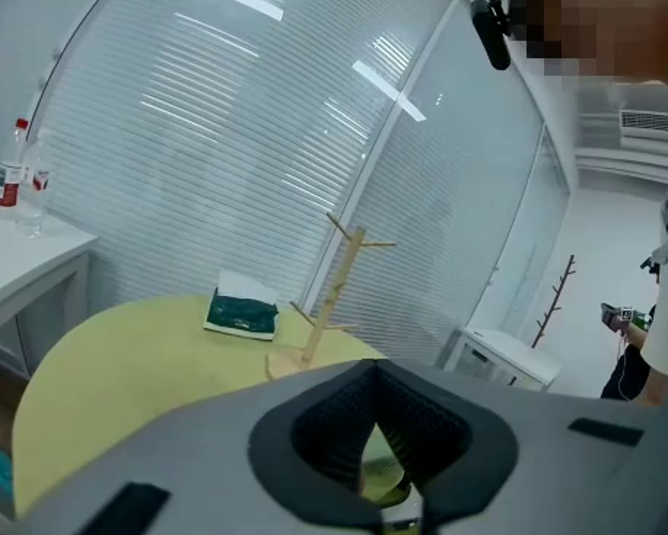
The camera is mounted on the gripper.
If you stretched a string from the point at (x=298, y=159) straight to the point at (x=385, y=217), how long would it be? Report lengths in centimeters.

About 37.8 cm.

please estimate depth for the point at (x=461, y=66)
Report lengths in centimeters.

About 66.3 cm.

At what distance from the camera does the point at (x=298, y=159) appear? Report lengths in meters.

About 0.642 m.

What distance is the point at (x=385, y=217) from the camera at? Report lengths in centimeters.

About 80.2 cm.

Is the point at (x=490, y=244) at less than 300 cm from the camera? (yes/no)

Yes.

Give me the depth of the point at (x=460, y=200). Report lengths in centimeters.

About 90.1 cm.

